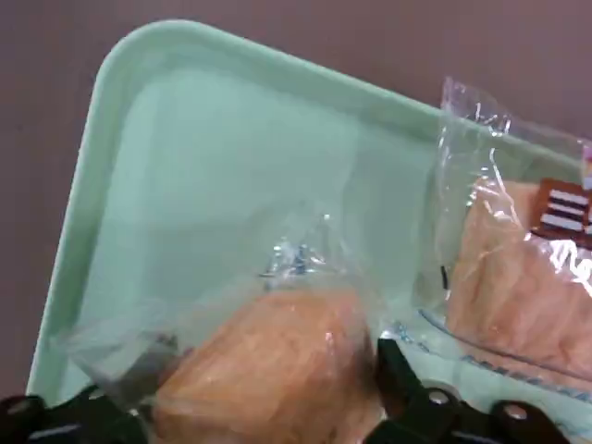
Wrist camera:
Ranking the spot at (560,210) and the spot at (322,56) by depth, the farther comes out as the spot at (322,56).
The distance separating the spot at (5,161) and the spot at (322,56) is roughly 5.6in.
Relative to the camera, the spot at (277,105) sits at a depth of 5.9in.
